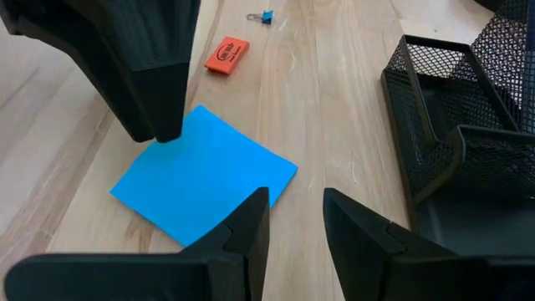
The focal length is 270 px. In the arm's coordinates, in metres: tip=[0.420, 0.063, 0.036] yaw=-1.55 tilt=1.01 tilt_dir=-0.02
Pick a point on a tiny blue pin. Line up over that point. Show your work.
Tiny blue pin: pixel (264, 17)
Where the gripper would land: (282, 235)
Error right in the image ≈ -0.014 m
Error up in the image ≈ 0.208 m
Image right, in the arm's axes = (cos(yaw), sin(yaw)) = (cos(-1.55), sin(-1.55)) = (0.021, -1.000)
Image up, in the arm's axes = (-sin(yaw), cos(yaw)) = (1.000, 0.021)
Move = error right * image right + error up * image up = -0.014 * (0.021, -1.000) + 0.208 * (1.000, 0.021) = (0.208, 0.018) m
New position = tip + move = (0.420, 0.063) + (0.208, 0.018) = (0.628, 0.081) m
Distance to move = sqrt(0.208^2 + 0.018^2) = 0.209 m
Lined up already (within 0.02 m)? 0.209 >= 0.02, so no
